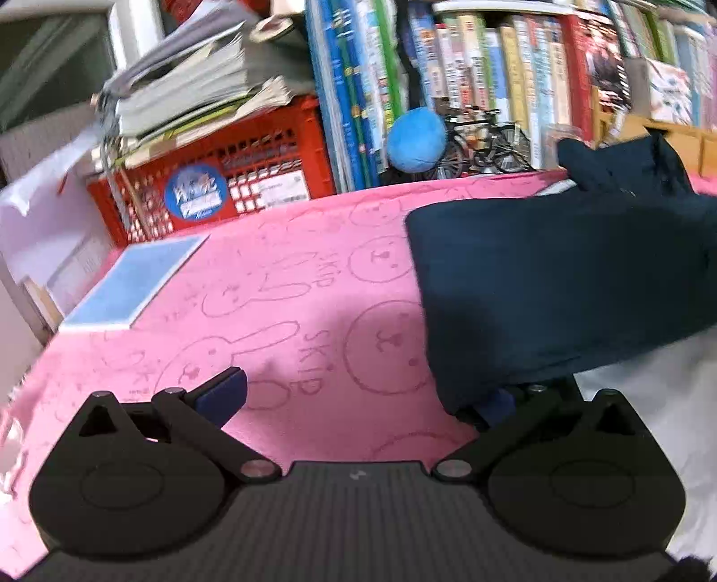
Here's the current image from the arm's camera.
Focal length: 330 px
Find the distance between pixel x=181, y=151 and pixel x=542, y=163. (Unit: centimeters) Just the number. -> 47.0
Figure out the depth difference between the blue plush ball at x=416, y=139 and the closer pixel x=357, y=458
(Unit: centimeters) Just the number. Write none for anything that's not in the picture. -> 19.7
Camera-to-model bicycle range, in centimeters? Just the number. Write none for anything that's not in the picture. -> 37.7
